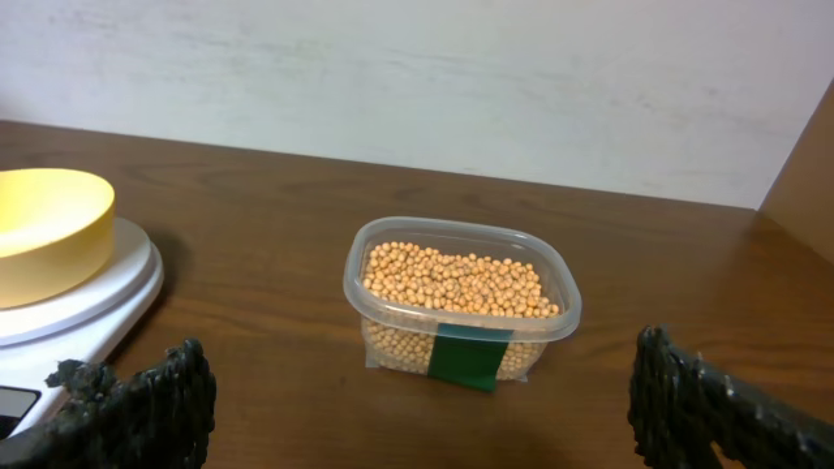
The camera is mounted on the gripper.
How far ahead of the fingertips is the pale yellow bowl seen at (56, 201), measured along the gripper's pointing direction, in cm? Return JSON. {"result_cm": 22.3}
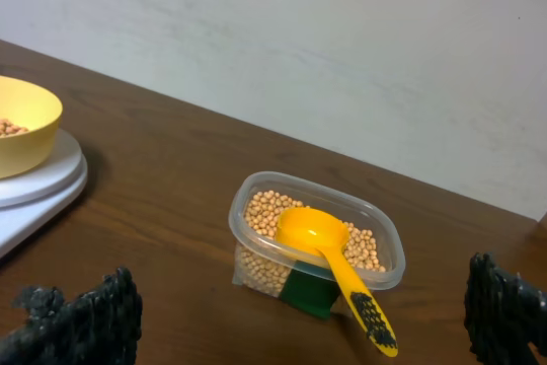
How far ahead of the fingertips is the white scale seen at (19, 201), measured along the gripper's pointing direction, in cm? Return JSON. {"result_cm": 15.8}
